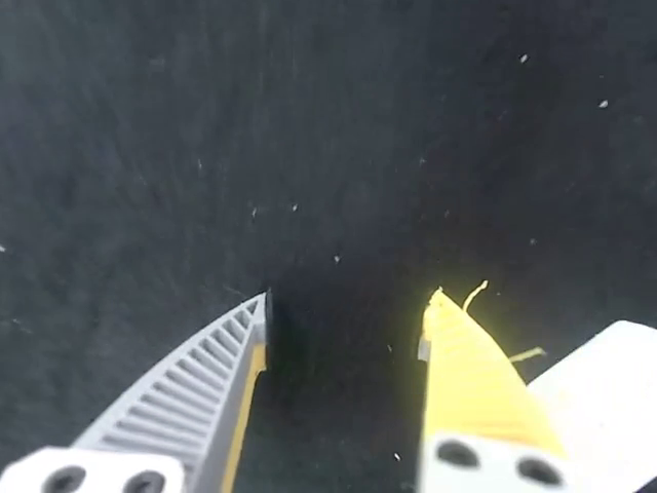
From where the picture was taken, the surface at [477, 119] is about 0.13 metres away.
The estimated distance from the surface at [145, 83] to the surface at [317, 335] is 0.08 metres.
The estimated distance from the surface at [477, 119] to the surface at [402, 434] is 0.09 metres.
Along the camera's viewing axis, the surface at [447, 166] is 0.13 metres out.
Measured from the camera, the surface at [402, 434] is 0.13 metres away.
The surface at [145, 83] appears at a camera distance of 0.12 metres.
